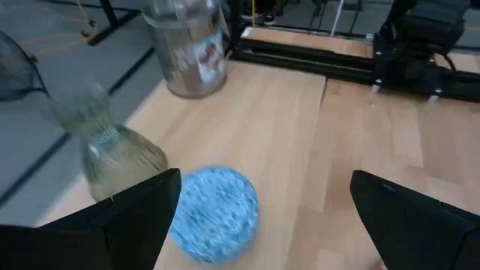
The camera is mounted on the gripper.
### Starting from the current fingertip position, how should the arm move in the gripper frame to reach the blue patterned holder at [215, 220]? Give it in centimetres. Answer in a sentence.
The fingertips need to go 2.7 cm to the left, 4.5 cm down and 2.8 cm forward.

